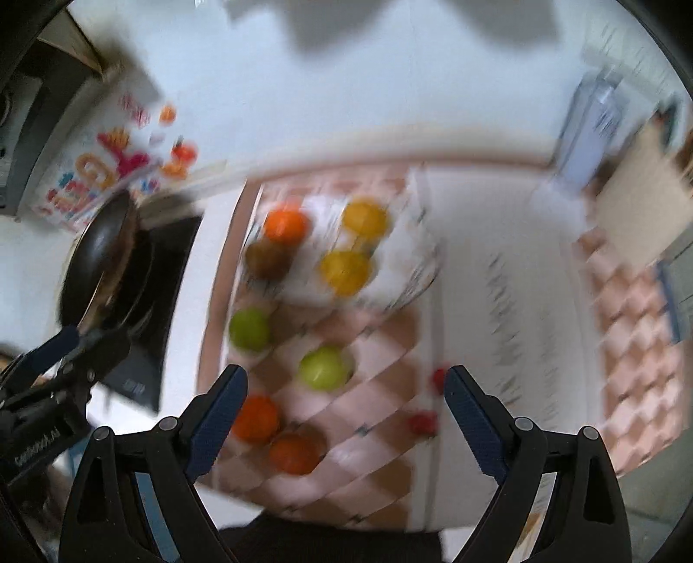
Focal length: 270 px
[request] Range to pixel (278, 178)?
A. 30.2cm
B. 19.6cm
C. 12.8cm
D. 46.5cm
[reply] D. 46.5cm
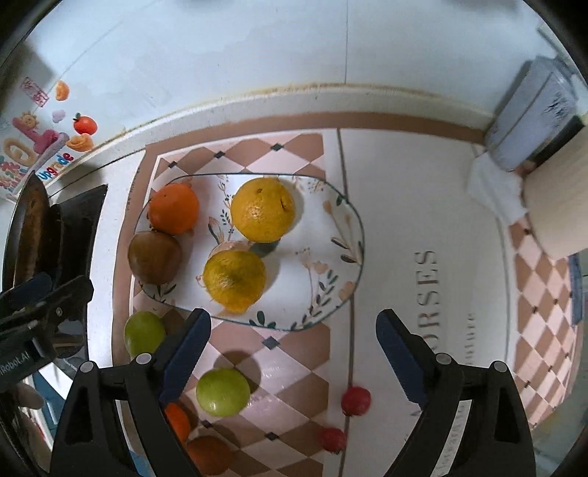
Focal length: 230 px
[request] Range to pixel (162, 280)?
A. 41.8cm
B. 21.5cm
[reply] B. 21.5cm
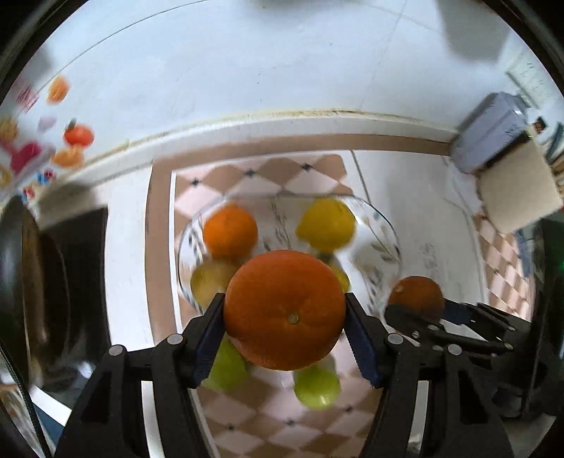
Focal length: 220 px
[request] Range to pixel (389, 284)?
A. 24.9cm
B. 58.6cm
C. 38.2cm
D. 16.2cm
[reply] A. 24.9cm
